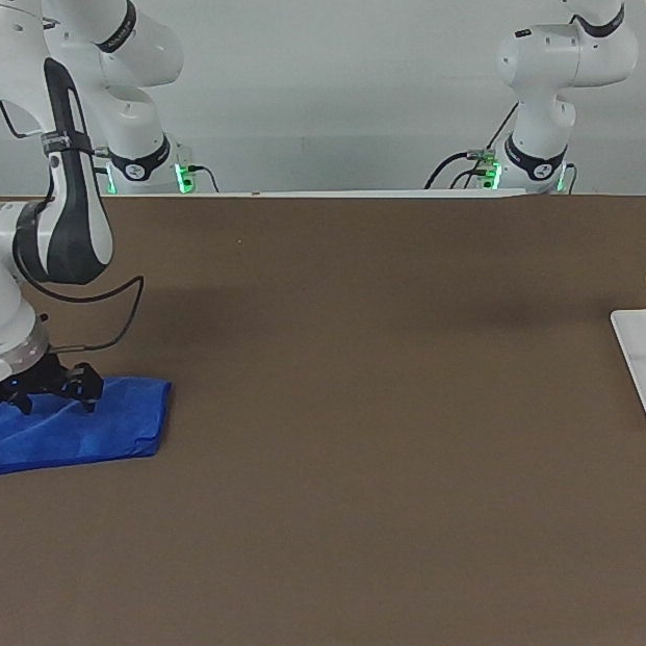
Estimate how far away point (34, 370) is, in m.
0.79
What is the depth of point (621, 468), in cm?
92.6
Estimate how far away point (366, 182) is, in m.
2.04
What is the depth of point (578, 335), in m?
1.06
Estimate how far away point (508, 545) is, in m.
0.86
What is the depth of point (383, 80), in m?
1.76
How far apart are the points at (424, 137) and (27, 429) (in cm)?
140.3
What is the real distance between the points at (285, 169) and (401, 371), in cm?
114.4
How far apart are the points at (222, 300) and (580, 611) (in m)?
0.71
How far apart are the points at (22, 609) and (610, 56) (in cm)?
123.0
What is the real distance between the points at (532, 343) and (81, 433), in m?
0.72
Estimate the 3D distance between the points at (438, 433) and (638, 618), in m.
0.34
